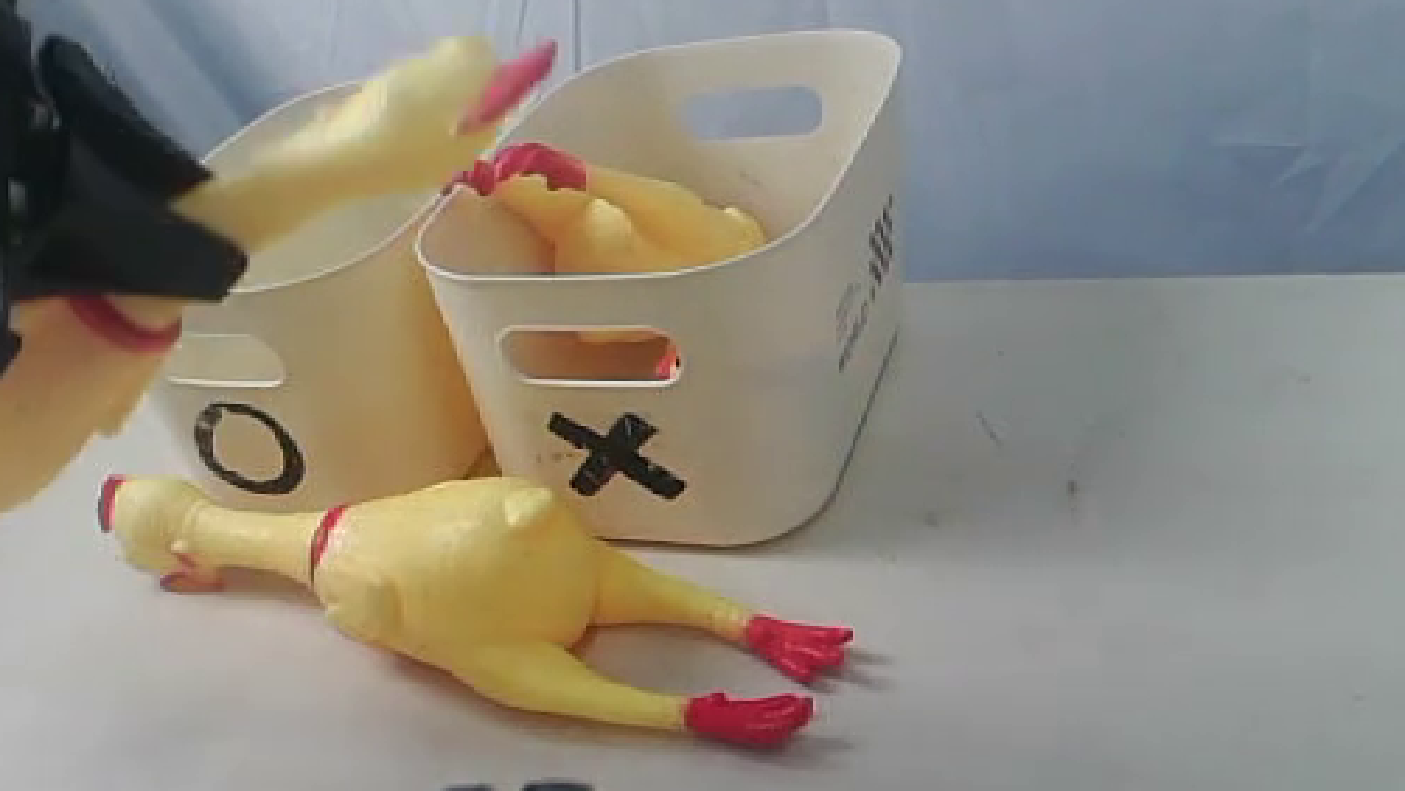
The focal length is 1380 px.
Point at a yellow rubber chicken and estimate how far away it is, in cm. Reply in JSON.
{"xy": [478, 576], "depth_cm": 54.1}
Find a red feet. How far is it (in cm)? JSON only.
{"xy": [764, 722], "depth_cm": 49.8}
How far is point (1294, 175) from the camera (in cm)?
77.1
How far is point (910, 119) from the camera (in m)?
0.846
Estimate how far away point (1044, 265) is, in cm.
87.1
